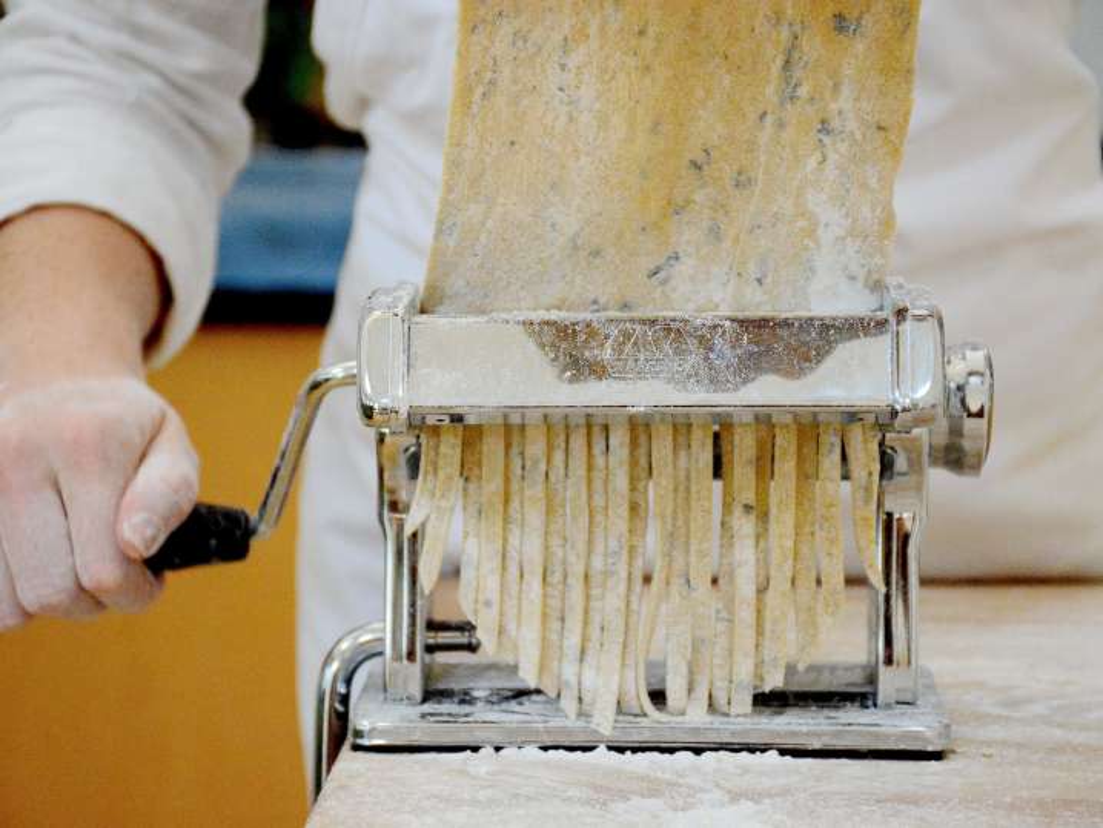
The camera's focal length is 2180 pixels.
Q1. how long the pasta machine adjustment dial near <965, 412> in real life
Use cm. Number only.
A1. 4.1

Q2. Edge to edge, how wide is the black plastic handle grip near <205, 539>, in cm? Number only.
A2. 1.9

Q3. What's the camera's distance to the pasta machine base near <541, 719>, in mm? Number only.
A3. 694

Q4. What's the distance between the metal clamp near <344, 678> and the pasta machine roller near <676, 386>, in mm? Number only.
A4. 158

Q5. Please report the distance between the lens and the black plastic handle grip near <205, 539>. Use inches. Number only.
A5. 28.9

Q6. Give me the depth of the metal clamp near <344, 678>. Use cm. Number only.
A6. 71.9

